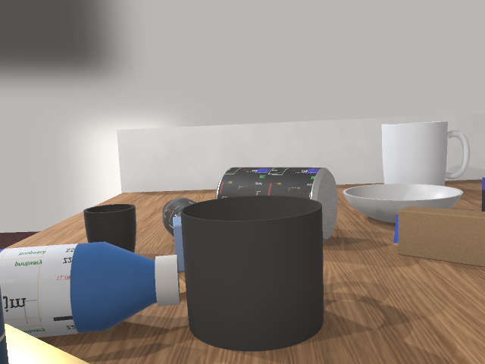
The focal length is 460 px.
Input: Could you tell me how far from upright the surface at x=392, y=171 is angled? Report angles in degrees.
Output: 4
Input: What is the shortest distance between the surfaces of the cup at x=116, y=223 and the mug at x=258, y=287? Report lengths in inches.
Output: 5
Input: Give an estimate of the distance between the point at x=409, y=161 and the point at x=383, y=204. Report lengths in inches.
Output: 9
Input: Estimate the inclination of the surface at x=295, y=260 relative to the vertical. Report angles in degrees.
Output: 0
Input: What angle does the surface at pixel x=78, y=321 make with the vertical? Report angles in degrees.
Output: 27
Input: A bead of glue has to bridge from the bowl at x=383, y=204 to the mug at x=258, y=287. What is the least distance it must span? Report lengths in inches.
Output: 7
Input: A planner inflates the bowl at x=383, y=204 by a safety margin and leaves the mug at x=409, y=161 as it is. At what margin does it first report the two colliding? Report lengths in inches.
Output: 4
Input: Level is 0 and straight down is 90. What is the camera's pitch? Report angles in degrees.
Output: 7
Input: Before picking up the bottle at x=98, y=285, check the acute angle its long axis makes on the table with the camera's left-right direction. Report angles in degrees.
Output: 7
